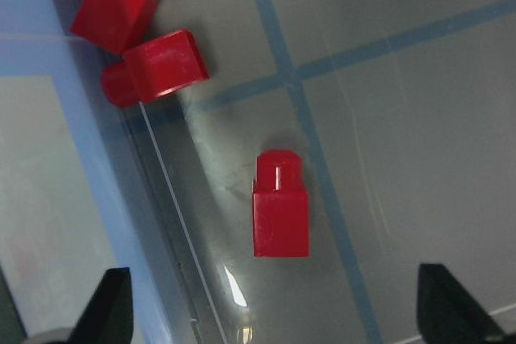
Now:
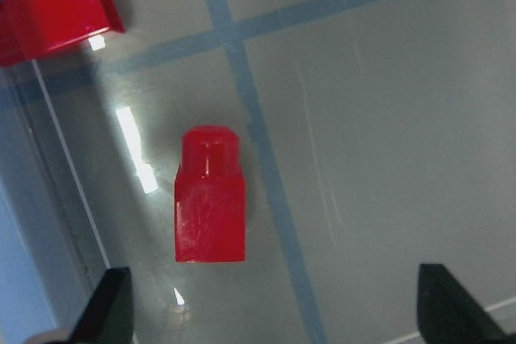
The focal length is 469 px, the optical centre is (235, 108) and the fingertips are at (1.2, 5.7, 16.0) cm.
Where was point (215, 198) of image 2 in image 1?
[283, 207]
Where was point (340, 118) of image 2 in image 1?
[384, 142]
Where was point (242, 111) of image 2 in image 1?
[302, 138]
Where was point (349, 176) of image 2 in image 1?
[393, 190]
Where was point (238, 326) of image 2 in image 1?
[304, 315]
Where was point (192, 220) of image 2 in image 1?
[266, 224]
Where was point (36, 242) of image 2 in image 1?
[145, 242]
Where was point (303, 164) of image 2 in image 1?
[353, 180]
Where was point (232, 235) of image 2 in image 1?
[298, 236]
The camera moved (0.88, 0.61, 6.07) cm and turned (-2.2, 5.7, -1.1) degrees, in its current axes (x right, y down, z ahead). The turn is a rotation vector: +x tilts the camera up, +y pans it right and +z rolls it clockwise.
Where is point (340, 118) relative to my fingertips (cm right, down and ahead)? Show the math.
Match in image 1: (384, 142)
Lens distortion: small
Corrected for the turn = (384, 142) rotated by (2.2, -5.7, 1.1) degrees = (333, 126)
Shift in y = 126 - 118 = 8 px, too small to triangulate
Depth by eye ≈ 24.1 cm
Right of the camera = (x - centre x) · depth / focal length = (340 - 235) · 24.1 / 469 = 5.4 cm
Down from the camera = (y - centre y) · depth / focal length = (118 - 108) · 24.1 / 469 = 0.5 cm
From the fingertips = (right, down, depth) - fingertips = (5.4, 0.5, 24.1) - (1.2, 5.7, 16.0) = (4.2, -5.2, 8.1) cm
Would the fingertips close on that exact spot? no
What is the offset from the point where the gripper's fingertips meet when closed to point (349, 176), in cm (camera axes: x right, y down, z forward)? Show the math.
Match in image 1: (393, 190)
Lens distortion: small, but the point shifts too little to triangulate reliably
Depth by eye ≈ 24.5 cm
Right of the camera = (x - centre x) · depth / focal length = (349 - 235) · 24.5 / 469 = 6.0 cm
Down from the camera = (y - centre y) · depth / focal length = (176 - 108) · 24.5 / 469 = 3.6 cm
From the fingertips = (right, down, depth) - fingertips = (6.0, 3.6, 24.5) - (1.2, 5.7, 16.0) = (4.8, -2.1, 8.5) cm
Would the fingertips close on that exact spot? no
